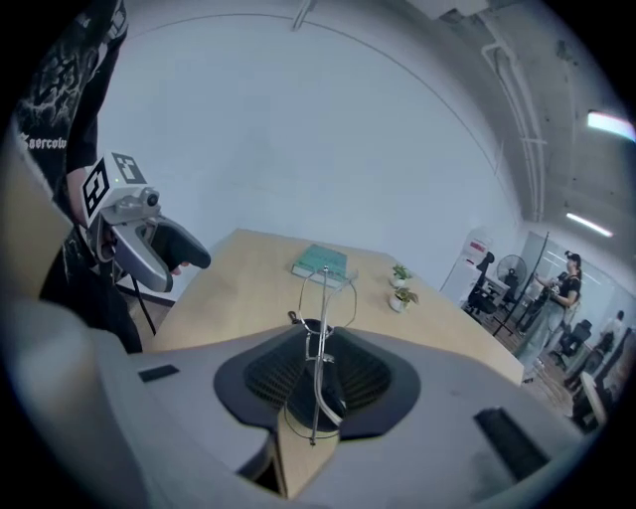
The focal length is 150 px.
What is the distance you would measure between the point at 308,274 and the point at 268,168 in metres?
0.623

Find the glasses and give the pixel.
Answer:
[316, 348]

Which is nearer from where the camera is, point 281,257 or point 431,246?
point 281,257

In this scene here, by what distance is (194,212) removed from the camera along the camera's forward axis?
2.306 feet

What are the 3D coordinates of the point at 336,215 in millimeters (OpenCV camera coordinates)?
(111, -221, 907)

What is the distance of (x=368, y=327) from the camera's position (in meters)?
0.331

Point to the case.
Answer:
(333, 389)

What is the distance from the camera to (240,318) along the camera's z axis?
0.264 meters

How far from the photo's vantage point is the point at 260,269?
446 mm

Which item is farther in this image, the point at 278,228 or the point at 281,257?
the point at 278,228

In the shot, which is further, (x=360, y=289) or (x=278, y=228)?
(x=278, y=228)

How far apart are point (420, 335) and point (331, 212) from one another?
2.488ft

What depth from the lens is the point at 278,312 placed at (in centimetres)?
31.0

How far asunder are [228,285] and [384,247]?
1055mm

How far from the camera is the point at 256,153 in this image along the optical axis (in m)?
0.676

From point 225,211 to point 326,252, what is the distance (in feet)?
2.019

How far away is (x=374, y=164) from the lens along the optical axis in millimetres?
832

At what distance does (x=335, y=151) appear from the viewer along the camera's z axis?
758mm

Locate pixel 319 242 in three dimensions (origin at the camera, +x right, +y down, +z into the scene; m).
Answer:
(0.006, -0.055, 0.930)
